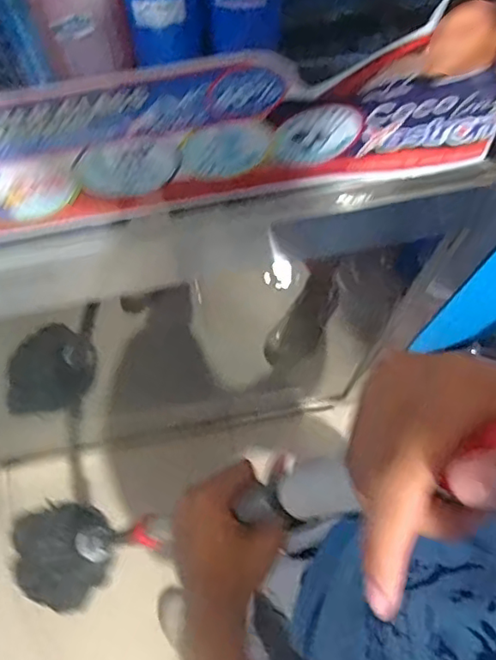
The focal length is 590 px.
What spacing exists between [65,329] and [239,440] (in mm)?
507

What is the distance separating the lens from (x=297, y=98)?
1.157 ft

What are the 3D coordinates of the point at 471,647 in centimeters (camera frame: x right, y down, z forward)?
(11.0, 15.5, 32.6)

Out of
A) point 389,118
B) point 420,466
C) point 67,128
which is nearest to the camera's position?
point 420,466

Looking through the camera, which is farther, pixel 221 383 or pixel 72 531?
pixel 221 383

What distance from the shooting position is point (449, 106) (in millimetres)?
399

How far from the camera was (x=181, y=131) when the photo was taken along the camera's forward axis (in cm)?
36.6

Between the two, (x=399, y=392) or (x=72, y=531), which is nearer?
(x=399, y=392)

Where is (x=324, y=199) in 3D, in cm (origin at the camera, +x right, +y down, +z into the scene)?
(6.3, -10.9, 48.4)

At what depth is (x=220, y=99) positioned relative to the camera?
1.123 feet

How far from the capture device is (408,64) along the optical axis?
13.53 inches

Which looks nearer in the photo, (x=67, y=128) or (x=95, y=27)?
(x=67, y=128)

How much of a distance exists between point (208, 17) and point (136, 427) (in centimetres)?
106.4

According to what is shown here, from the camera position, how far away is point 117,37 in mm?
1457

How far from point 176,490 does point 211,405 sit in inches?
8.84

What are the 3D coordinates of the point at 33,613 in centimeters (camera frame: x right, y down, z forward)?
(-46.8, 60.6, 134.7)

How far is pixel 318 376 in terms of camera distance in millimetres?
1577

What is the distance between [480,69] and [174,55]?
4.536ft

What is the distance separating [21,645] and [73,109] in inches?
52.71

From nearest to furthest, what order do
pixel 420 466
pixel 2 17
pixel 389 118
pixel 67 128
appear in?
pixel 420 466 → pixel 67 128 → pixel 389 118 → pixel 2 17

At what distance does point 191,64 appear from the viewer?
0.31 meters

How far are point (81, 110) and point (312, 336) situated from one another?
122.7 centimetres

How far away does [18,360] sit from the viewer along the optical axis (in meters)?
1.47
